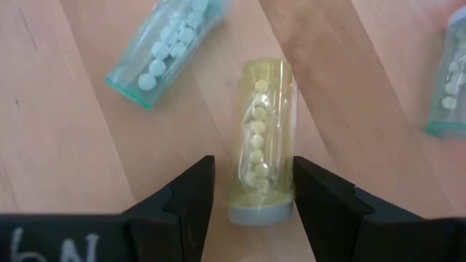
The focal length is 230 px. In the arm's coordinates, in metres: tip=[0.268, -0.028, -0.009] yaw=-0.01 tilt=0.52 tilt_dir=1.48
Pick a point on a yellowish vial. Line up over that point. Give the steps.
Yellowish vial: at (260, 138)
Going straight down, the gripper lands at: (256, 170)
Gap right in the image ≈ 0.002 m
Gap up in the image ≈ 0.014 m
Image right, in the arm's axes = (cos(yaw), sin(yaw)) = (cos(-0.01), sin(-0.01)) = (1.000, -0.010)
Image up, in the arm's axes = (-sin(yaw), cos(yaw)) = (0.010, 1.000)
Move = gap right × image right + gap up × image up = 0.002 × (1.000, -0.010) + 0.014 × (0.010, 1.000) = (0.002, 0.014) m
Goal = tip + move = (0.268, -0.028) + (0.002, 0.014) = (0.270, -0.014) m
Distance to move = √(0.002² + 0.014²) = 0.014 m
Lined up already (within 0.02 m)? 0.014 < 0.02, so yes
